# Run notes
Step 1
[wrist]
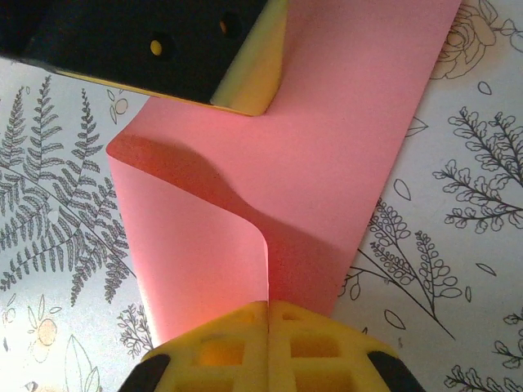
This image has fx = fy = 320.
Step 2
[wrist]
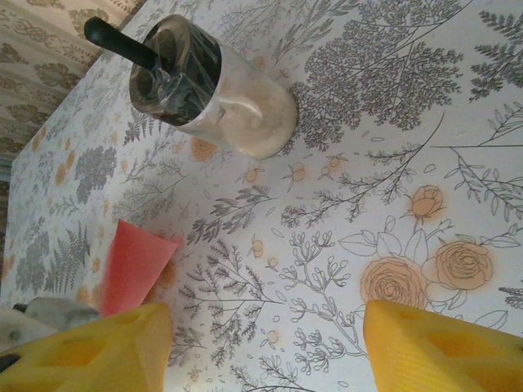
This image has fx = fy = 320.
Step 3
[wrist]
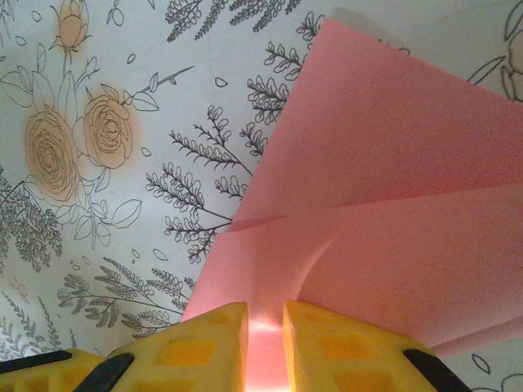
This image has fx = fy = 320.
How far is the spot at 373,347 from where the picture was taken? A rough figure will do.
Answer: 7 centimeters.
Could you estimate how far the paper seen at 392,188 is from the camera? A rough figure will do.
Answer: Roughly 7 centimeters from the viewpoint.
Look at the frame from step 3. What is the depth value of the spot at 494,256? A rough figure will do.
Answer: Maybe 6 centimeters.
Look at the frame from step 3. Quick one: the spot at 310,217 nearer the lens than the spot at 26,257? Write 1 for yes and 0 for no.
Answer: 1
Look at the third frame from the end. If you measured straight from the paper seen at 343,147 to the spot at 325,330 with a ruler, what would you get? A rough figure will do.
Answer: roughly 5 centimeters
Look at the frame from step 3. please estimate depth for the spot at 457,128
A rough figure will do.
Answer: That's 6 centimeters.
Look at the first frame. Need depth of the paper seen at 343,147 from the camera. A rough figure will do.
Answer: Looks like 10 centimeters.
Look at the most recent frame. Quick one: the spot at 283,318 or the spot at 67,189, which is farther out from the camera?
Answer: My answer is the spot at 67,189.
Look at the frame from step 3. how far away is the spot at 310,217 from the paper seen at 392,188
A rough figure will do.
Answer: Approximately 2 centimeters.
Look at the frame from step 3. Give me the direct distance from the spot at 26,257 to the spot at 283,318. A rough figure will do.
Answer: I'd say 15 centimeters.
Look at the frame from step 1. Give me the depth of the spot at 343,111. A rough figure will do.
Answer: Depth: 10 centimeters.
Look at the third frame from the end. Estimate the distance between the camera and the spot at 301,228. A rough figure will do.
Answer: It's about 10 centimeters away.
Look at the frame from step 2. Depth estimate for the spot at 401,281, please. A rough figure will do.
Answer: I'd estimate 19 centimeters.
